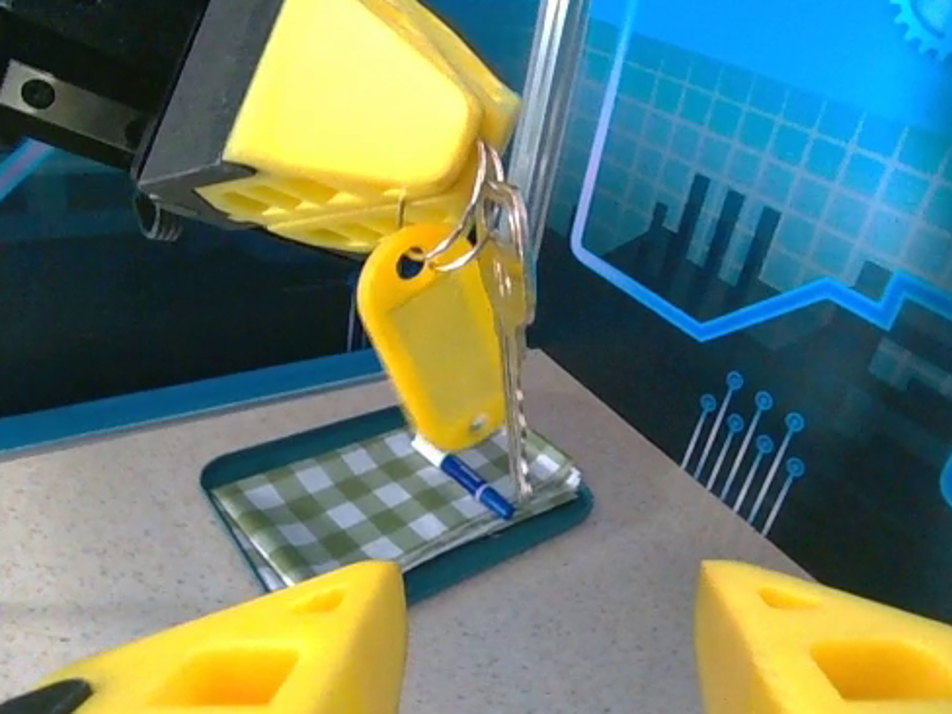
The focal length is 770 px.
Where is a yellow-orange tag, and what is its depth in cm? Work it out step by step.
Pixel: (426, 317)
Endpoints: (376, 354), (493, 322)
Apparent size = √((493 - 376)² + (354 - 322)²) = 121 px
Real size ≈ 2.2 cm
Depth = focal length · real size / apparent size = 770 · 2.2 / 121 = 14.0 cm
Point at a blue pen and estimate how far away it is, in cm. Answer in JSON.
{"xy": [461, 478], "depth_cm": 71.0}
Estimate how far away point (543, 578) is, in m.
0.641
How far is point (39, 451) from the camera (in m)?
0.659
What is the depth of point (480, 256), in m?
0.131
